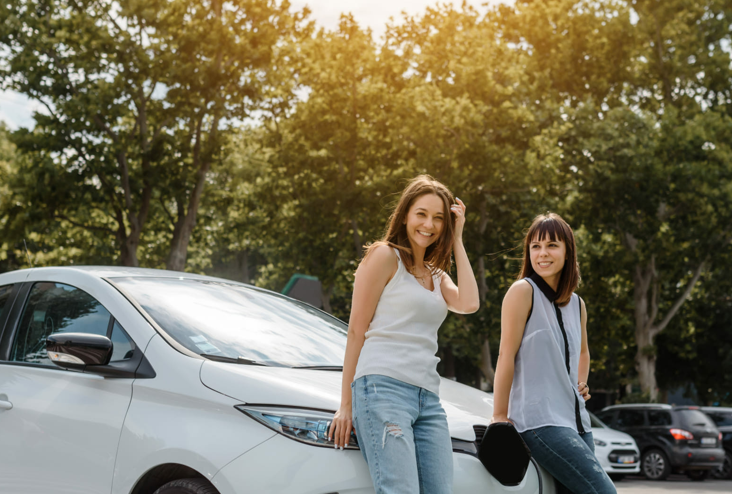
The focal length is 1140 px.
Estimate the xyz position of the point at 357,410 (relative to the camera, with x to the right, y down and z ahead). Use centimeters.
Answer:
(-3, 65, 449)

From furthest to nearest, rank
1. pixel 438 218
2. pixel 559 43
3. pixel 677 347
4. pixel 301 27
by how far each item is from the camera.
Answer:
pixel 677 347, pixel 559 43, pixel 301 27, pixel 438 218

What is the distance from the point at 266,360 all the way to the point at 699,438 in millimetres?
20578

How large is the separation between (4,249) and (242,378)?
23625mm

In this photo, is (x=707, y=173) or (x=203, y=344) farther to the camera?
(x=707, y=173)

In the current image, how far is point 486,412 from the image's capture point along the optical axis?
5.22 m

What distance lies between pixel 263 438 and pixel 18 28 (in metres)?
21.8

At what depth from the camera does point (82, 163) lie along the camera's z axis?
83.4ft

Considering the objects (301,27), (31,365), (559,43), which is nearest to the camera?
(31,365)

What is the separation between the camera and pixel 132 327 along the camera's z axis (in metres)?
5.28

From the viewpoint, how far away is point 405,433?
174 inches

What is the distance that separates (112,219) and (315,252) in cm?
554

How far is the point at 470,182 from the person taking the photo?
28075 millimetres

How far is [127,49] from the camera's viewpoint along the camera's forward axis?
81.4 feet

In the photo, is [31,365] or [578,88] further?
[578,88]

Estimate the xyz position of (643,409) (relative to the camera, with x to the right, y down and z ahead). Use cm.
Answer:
(613, 359, 2510)

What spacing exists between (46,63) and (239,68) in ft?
13.4

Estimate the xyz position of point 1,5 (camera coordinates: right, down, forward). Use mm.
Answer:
(-7800, -5157, 24539)

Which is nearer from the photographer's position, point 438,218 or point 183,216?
point 438,218

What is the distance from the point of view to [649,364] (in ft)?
103

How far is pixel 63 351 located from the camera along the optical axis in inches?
201

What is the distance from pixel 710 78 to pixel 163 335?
27.2 m

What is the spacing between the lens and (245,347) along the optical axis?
5202mm
